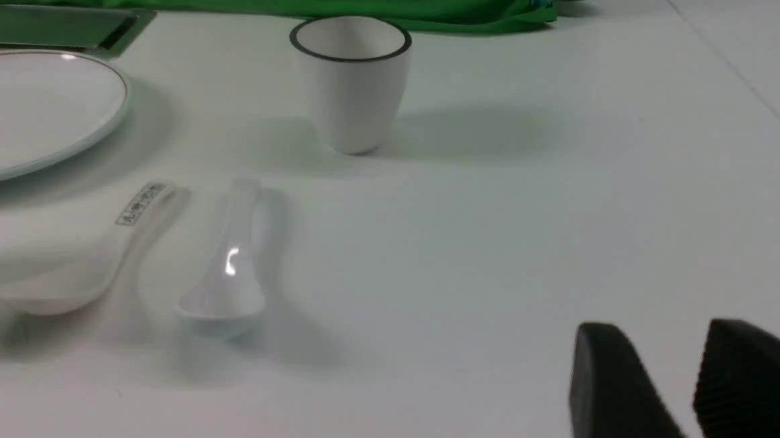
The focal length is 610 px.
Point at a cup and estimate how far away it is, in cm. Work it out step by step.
Location: (353, 106)
Edge pixels: (350, 16), (350, 153)
Size in pixels = 153 − 16 = 137 px
True size ≈ 9.4 cm
Depth = focal length × true size ÷ size in pixels = 610 × 9.4 ÷ 137 = 41.9 cm
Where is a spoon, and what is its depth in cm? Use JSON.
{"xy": [55, 292], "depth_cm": 29.8}
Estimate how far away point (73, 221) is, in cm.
35.0
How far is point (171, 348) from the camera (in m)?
0.28
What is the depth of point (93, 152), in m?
0.41
